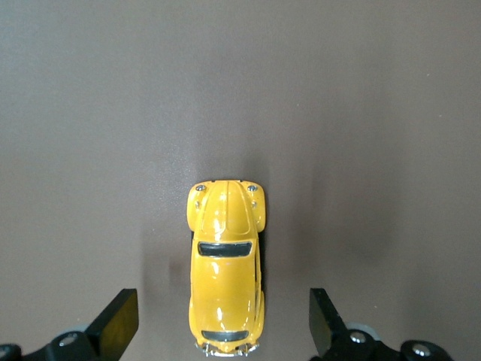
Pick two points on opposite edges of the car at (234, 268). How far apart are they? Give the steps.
Real span ≈ 3.9 cm
Edges: (191, 268), (260, 268)
Span in the image = 260 - 191 = 69 px
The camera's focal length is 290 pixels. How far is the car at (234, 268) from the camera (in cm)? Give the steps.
Depth = focal length * real span / span in the image = 290 * 3.9 / 69 = 16.4 cm
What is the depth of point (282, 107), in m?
0.19
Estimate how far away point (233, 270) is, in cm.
15.8
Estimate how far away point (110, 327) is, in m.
0.12
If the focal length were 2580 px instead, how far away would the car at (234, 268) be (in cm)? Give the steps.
Depth = focal length * real span / span in the image = 2580 * 3.9 / 69 = 145.8 cm
